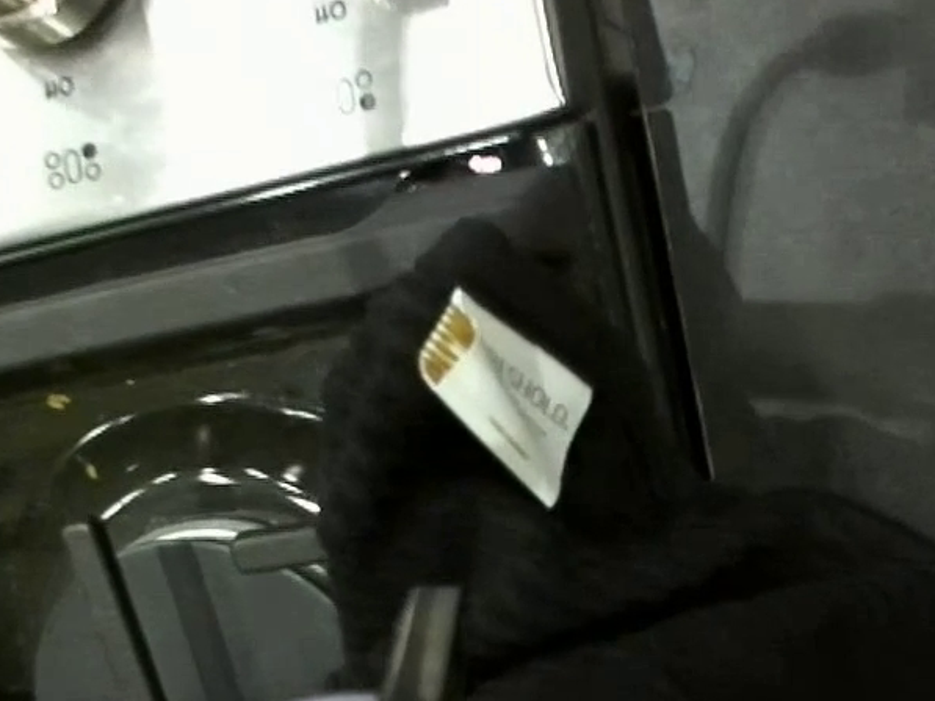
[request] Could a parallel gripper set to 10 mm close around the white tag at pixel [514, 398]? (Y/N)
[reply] N
